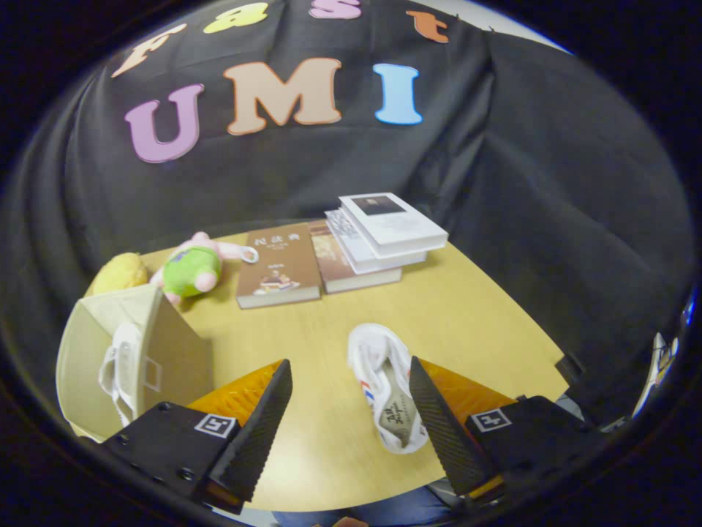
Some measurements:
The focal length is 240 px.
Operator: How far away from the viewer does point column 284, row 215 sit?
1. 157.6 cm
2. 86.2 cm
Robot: 2
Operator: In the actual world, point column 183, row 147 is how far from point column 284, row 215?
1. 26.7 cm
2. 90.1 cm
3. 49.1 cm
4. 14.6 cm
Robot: 3
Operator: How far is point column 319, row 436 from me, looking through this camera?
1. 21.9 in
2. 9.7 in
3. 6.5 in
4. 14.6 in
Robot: 2
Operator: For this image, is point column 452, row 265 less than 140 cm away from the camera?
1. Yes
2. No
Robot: 1
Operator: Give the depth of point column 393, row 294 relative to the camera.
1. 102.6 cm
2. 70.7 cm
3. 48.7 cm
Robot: 3
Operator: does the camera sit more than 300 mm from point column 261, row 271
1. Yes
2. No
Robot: 1
